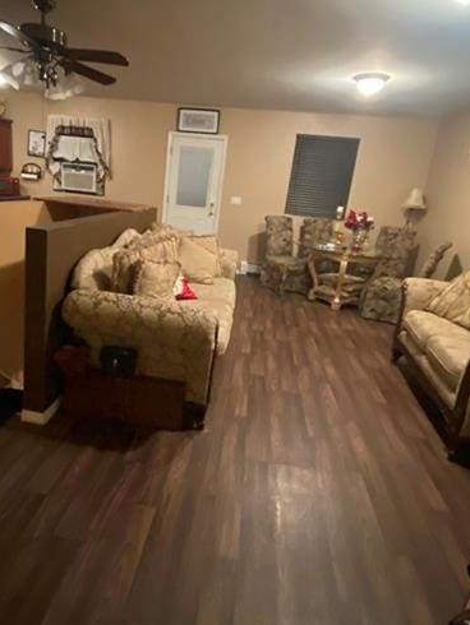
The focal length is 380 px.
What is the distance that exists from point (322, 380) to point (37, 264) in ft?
7.26

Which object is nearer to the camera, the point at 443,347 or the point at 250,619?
the point at 250,619

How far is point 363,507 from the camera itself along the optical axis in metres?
1.93

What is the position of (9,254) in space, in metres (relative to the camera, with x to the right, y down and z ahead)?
(-1.80, -0.47, 2.77)

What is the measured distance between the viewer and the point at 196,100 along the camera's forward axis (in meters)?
5.10

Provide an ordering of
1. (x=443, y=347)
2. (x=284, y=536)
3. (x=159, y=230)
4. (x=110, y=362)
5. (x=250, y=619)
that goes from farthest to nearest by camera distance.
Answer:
(x=159, y=230) > (x=443, y=347) > (x=110, y=362) > (x=284, y=536) > (x=250, y=619)

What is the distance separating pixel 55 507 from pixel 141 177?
17.0 ft

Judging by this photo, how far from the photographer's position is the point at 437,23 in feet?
7.96

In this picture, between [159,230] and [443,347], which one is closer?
[443,347]

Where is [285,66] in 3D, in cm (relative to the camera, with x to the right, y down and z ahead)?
(45, -234, 347)

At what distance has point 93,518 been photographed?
5.22 ft

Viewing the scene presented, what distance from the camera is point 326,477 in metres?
2.07

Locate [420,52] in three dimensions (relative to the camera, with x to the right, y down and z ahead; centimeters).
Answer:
(141, -202, 295)

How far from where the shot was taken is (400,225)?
587 centimetres

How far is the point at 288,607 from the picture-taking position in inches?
56.2

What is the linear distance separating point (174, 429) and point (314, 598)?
3.41 ft

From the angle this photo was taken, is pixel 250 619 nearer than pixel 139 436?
Yes

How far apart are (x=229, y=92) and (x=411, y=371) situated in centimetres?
379

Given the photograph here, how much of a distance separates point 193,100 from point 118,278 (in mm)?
3988

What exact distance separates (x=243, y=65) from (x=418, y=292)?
267 cm

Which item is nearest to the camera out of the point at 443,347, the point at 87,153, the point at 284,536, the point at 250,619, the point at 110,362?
the point at 250,619

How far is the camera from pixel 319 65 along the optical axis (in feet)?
11.1

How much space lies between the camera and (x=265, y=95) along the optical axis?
15.0 feet
